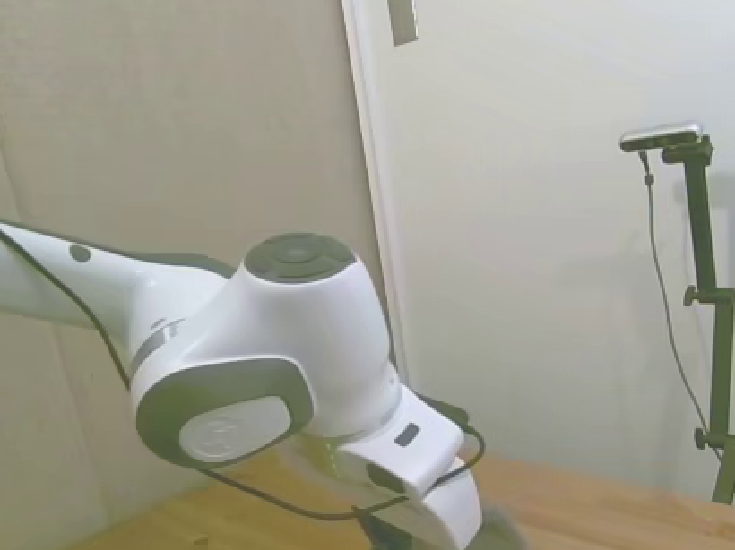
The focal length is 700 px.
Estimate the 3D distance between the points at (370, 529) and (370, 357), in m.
0.224
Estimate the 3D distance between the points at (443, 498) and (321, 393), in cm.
12.3
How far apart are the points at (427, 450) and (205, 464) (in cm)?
15.4
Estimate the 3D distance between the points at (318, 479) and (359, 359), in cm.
18.8
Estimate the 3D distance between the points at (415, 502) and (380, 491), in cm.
3.3
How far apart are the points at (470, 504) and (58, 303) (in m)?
0.330
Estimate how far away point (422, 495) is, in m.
0.514
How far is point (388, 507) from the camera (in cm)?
57.4
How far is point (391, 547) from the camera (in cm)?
63.5
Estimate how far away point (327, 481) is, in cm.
61.1
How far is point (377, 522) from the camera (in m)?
0.620
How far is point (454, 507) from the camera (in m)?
0.528
